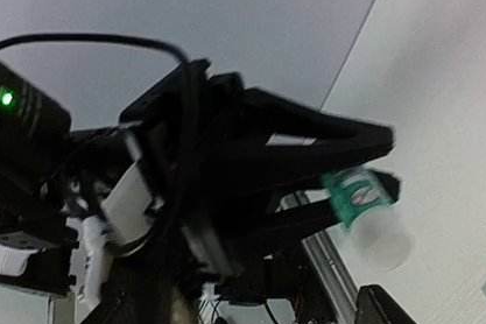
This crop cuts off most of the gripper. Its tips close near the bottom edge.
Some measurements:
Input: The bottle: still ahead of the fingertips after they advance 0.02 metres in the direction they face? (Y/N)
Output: Y
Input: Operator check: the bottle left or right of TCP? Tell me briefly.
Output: Right, that's it.
